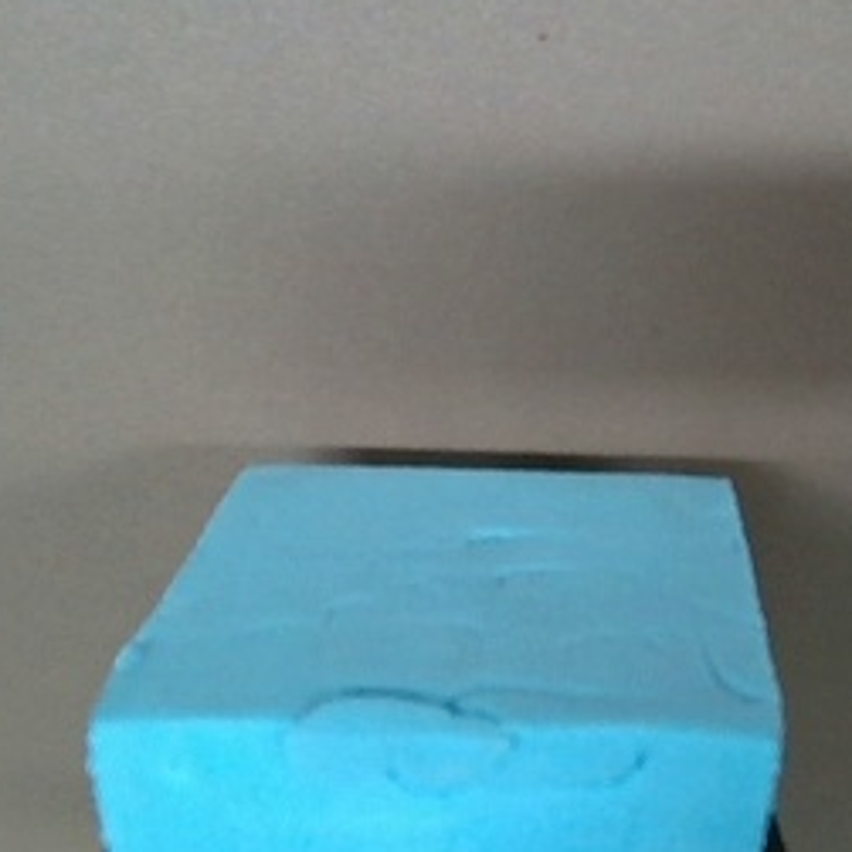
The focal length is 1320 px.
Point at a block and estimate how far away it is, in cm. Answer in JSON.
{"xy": [439, 728], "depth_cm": 11.3}
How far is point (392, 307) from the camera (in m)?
0.189
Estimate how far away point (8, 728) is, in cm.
21.1
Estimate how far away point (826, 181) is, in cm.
17.9
